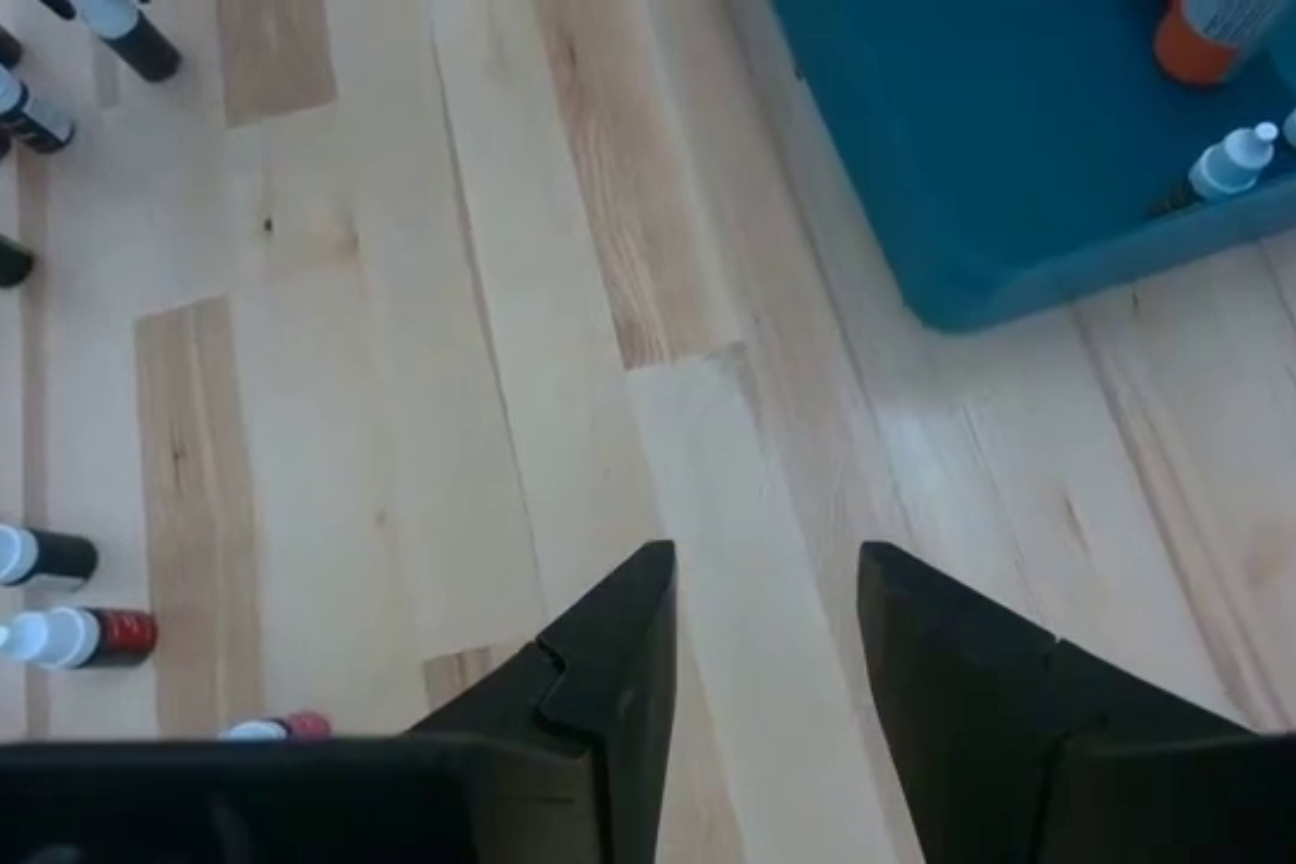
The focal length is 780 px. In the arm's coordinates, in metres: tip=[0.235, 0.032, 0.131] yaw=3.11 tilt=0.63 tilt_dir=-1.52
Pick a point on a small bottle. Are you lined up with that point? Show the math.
Small bottle: pixel (70, 637)
Where the gripper would land, going straight down: (755, 614)
Offset right in the picture ≈ -0.204 m
Offset up in the picture ≈ -0.008 m
Picture right, in the arm's axes = (cos(yaw), sin(yaw)) = (cos(3.11), sin(3.11)) = (-1.000, 0.032)
Picture up, in the arm's axes = (-sin(yaw), cos(yaw)) = (-0.032, -1.000)
Move = offset right * picture right + offset up * picture up = -0.204 * (-1.000, 0.032) + (-0.008) * (-0.032, -1.000) = (0.204, 0.001) m
Goal = tip + move = (0.235, 0.032) + (0.204, 0.001) = (0.439, 0.033) m
Length of the move = sqrt(0.204^2 + 0.001^2) = 0.204 m
Lined up (within 0.02 m)? 0.204 >= 0.02, so no
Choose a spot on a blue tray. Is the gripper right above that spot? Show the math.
Blue tray: pixel (1018, 133)
Where the gripper would land, going straight down: (755, 614)
Offset right in the picture ≈ 0.103 m
Offset up in the picture ≈ 0.177 m
Picture right, in the arm's axes = (cos(yaw), sin(yaw)) = (cos(3.11), sin(3.11)) = (-1.000, 0.032)
Picture up, in the arm's axes = (-sin(yaw), cos(yaw)) = (-0.032, -1.000)
Move = offset right * picture right + offset up * picture up = 0.103 * (-1.000, 0.032) + 0.177 * (-0.032, -1.000) = (-0.109, -0.174) m
Goal = tip + move = (0.235, 0.032) + (-0.109, -0.174) = (0.126, -0.142) m
Length of the move = sqrt((-0.109)^2 + (-0.174)^2) = 0.205 m
Lined up (within 0.02 m)? 0.205 >= 0.02, so no
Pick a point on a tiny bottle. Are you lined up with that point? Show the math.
Tiny bottle: pixel (10, 555)
Where the gripper would land, going straight down: (755, 614)
Offset right in the picture ≈ -0.228 m
Offset up in the picture ≈ 0.016 m
Picture right, in the arm's axes = (cos(yaw), sin(yaw)) = (cos(3.11), sin(3.11)) = (-1.000, 0.032)
Picture up, in the arm's axes = (-sin(yaw), cos(yaw)) = (-0.032, -1.000)
Move = offset right * picture right + offset up * picture up = -0.228 * (-1.000, 0.032) + 0.016 * (-0.032, -1.000) = (0.227, -0.023) m
Goal = tip + move = (0.235, 0.032) + (0.227, -0.023) = (0.462, 0.009) m
Length of the move = sqrt(0.227^2 + (-0.023)^2) = 0.228 m
Lined up (within 0.02 m)? 0.228 >= 0.02, so no
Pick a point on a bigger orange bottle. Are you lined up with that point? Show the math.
Bigger orange bottle: pixel (1210, 34)
Where the gripper would land, going straight down: (755, 614)
Offset right in the picture ≈ 0.164 m
Offset up in the picture ≈ 0.196 m
Picture right, in the arm's axes = (cos(yaw), sin(yaw)) = (cos(3.11), sin(3.11)) = (-1.000, 0.032)
Picture up, in the arm's axes = (-sin(yaw), cos(yaw)) = (-0.032, -1.000)
Move = offset right * picture right + offset up * picture up = 0.164 * (-1.000, 0.032) + 0.196 * (-0.032, -1.000) = (-0.170, -0.191) m
Goal = tip + move = (0.235, 0.032) + (-0.170, -0.191) = (0.065, -0.159) m
Length of the move = sqrt((-0.170)^2 + (-0.191)^2) = 0.256 m
Lined up (within 0.02 m)? 0.256 >= 0.02, so no
